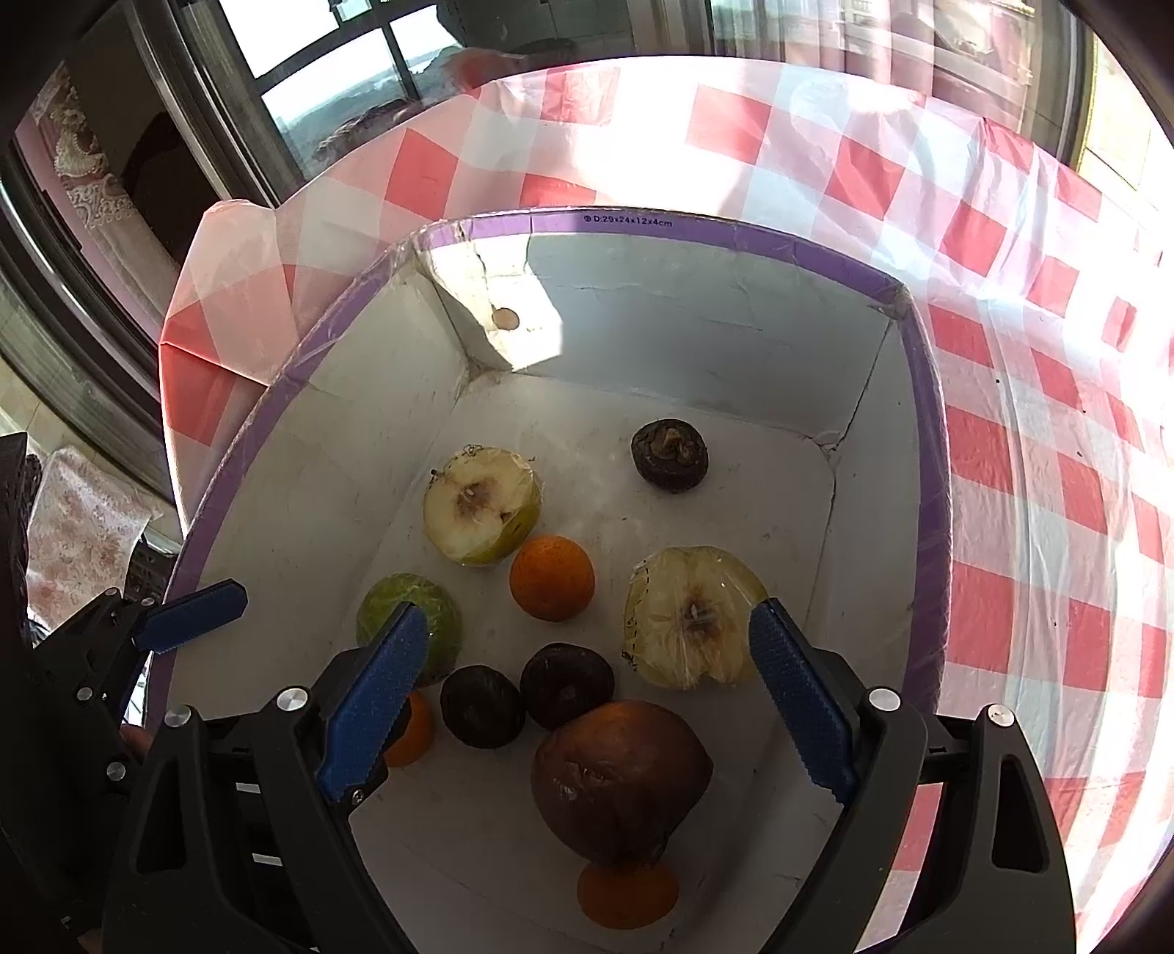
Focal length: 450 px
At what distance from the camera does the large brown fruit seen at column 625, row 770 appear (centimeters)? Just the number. 12.5
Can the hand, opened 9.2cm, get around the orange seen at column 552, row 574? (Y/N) Y
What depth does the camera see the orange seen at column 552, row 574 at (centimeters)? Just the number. 19.3
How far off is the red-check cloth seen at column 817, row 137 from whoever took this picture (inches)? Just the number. 8.7
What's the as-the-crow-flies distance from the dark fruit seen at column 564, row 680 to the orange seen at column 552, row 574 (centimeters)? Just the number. 4.6
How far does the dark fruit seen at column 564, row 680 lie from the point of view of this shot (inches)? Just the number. 6.9
